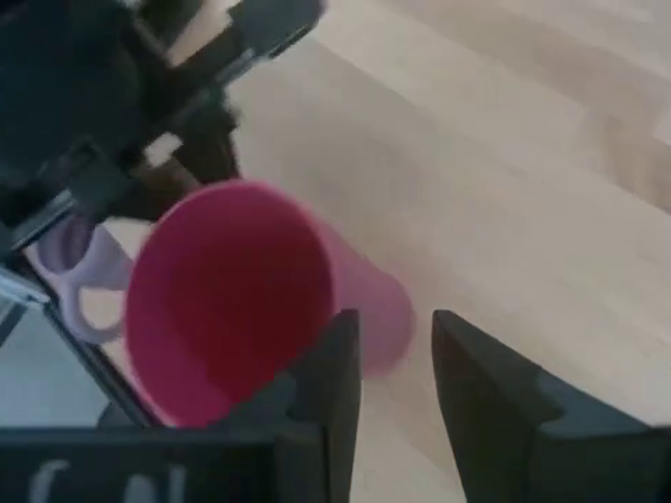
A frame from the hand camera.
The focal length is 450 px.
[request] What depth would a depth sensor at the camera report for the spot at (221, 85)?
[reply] Roughly 19.8 cm from the viewpoint.
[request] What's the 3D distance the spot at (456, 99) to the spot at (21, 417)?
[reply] Best guess: 192.0 cm.
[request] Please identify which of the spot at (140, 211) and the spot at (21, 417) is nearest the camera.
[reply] The spot at (140, 211) sits closer.
